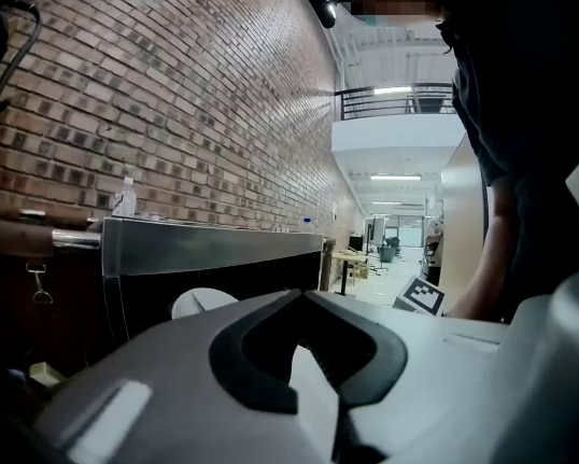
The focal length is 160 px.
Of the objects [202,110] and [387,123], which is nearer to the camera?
[202,110]

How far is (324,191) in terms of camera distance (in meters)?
2.393

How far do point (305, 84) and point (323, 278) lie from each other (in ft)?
7.016

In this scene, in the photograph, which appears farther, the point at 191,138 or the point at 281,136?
the point at 281,136

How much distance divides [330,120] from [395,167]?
1.672 meters

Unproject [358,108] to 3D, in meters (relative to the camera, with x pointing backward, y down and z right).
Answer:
(-2.480, -2.427, 1.353)

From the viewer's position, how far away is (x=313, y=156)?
6.262 feet

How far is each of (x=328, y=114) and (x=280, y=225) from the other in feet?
7.485

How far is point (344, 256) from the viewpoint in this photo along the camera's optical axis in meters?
2.588

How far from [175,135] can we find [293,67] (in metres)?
1.595

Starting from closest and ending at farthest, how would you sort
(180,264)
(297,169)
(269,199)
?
(180,264) < (269,199) < (297,169)

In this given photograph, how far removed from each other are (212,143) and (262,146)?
42.2 centimetres

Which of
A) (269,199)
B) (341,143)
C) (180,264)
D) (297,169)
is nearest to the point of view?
(180,264)

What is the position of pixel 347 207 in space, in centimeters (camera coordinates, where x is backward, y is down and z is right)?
(-406.7, -64.0, 151.6)

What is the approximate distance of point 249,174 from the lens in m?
1.002

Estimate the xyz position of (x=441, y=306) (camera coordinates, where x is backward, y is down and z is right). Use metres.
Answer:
(-0.155, 0.105, 0.196)

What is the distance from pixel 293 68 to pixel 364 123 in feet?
5.322

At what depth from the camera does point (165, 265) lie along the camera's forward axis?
0.226 metres

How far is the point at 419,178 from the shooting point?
2971 millimetres

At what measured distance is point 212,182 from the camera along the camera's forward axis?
780 millimetres

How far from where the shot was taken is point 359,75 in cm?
297.3

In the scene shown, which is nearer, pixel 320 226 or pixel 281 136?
pixel 281 136

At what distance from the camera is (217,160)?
2.577 ft
